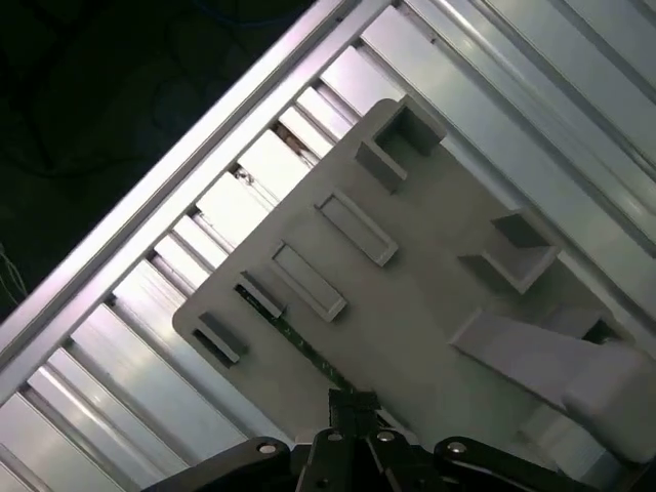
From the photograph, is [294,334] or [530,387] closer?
[530,387]

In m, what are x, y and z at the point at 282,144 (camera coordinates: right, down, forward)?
(-0.029, -0.072, 0.271)

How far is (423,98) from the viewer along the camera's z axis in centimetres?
27.5

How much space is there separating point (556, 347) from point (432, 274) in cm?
10.6

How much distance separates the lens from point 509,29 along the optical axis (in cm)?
27.8

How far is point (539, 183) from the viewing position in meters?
0.276

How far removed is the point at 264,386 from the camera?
26.2 cm

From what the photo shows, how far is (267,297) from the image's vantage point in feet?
0.793

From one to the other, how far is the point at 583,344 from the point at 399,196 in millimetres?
143

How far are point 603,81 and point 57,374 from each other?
0.420 meters

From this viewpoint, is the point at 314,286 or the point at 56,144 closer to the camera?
the point at 314,286

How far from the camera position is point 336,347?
263 mm

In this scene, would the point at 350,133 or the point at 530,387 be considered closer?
the point at 530,387

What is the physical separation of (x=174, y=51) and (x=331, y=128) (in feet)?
3.353

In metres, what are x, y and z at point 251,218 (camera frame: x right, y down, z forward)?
(-0.049, -0.022, 0.269)

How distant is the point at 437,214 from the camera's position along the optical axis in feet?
0.872

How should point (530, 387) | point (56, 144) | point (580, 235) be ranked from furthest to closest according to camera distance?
point (56, 144), point (580, 235), point (530, 387)

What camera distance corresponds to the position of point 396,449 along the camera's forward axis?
10.6cm

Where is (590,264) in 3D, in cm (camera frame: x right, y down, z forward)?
(18.2, 0.9, 27.7)

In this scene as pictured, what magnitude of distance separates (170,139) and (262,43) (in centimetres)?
36.0

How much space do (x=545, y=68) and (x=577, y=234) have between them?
0.117 m

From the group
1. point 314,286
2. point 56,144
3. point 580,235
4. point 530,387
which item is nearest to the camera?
point 530,387

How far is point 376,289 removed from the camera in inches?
10.38
